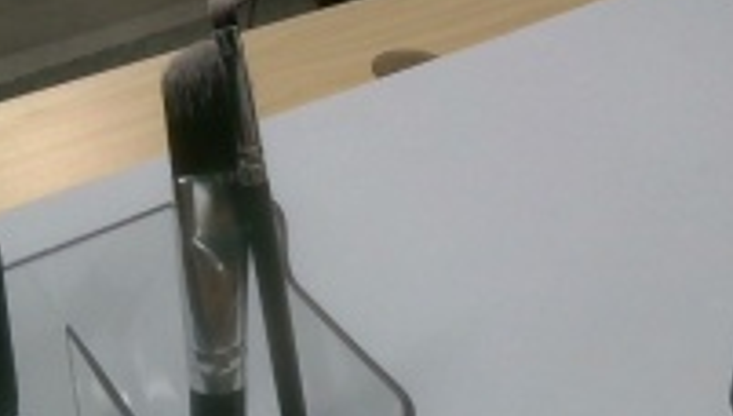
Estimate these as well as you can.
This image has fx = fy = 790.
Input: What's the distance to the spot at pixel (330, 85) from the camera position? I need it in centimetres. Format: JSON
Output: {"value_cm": 42.8}
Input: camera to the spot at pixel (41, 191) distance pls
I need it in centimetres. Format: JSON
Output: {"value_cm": 32.9}
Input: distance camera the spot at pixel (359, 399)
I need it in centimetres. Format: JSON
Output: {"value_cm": 15.2}
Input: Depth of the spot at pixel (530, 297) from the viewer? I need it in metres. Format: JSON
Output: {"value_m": 0.296}
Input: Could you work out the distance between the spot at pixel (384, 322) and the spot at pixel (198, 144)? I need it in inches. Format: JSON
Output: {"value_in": 5.6}
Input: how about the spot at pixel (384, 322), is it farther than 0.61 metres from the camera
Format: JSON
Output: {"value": false}
